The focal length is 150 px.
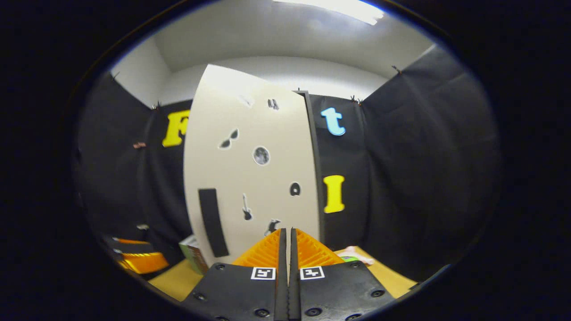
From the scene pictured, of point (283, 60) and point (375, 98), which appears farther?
point (283, 60)

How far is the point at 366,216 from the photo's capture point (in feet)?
3.122

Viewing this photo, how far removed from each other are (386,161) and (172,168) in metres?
1.457

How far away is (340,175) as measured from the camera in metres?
0.942

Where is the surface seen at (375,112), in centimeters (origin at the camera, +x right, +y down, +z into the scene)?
(70.2, -45.8, 90.0)

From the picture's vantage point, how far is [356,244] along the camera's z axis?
0.913 meters

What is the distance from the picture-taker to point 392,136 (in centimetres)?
76.6

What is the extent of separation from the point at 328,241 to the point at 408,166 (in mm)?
801

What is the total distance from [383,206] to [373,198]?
0.116m

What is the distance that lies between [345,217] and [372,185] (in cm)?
34.1

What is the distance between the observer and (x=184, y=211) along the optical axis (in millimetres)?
716

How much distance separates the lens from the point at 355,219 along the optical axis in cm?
93.0

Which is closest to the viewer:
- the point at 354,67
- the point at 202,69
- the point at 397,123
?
the point at 397,123

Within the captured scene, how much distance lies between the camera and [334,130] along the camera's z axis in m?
0.978

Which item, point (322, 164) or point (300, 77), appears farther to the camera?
point (300, 77)

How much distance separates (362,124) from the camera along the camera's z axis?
104.2 cm

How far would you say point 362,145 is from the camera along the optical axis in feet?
3.328

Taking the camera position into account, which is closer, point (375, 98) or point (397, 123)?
point (397, 123)

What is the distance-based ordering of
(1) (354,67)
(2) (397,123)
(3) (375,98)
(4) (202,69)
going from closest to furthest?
(2) (397,123) < (3) (375,98) < (4) (202,69) < (1) (354,67)

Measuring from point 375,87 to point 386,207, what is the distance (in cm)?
168.4

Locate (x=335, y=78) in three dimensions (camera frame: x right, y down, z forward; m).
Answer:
(0.544, -1.076, 1.252)

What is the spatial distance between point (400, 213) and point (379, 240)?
32.5 cm

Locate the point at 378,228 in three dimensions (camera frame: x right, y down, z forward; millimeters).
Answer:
(717, 568, 835)
